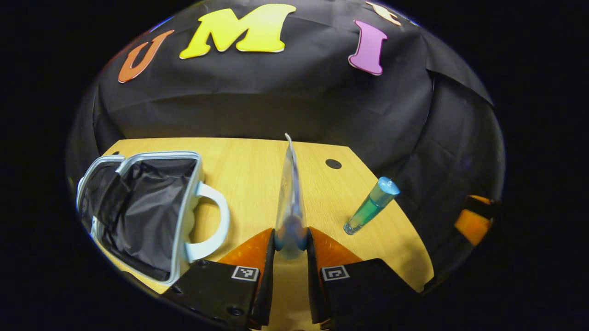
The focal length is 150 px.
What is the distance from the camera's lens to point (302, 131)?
50.5 centimetres

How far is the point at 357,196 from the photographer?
344 mm

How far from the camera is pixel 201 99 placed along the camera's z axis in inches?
13.78

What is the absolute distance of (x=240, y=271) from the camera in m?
0.06

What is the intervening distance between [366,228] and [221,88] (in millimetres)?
573

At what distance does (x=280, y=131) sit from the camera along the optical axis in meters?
0.49

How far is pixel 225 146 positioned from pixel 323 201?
13.62 inches

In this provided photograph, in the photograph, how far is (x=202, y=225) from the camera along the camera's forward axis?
20.5cm

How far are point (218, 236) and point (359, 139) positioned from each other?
598 millimetres

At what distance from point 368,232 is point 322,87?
1.572ft

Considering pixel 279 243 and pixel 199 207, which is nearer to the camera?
pixel 279 243

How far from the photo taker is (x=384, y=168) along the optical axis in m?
0.59

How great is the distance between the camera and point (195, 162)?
0.26m

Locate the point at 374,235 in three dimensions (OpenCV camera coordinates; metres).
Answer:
(0.175, 0.168, 0.247)

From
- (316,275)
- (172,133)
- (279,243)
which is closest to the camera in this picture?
(316,275)

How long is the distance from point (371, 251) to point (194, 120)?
25.23 inches

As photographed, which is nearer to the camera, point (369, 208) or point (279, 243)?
point (279, 243)

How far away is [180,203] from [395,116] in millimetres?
785

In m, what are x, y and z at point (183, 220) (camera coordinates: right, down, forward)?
(-0.154, 0.085, 0.147)

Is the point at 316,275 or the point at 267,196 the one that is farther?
the point at 267,196

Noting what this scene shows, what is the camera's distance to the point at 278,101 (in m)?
0.41

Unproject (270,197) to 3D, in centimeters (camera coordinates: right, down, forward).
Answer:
(-4.9, 7.3, 29.3)

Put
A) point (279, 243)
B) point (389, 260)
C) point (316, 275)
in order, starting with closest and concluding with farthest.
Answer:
point (316, 275)
point (279, 243)
point (389, 260)
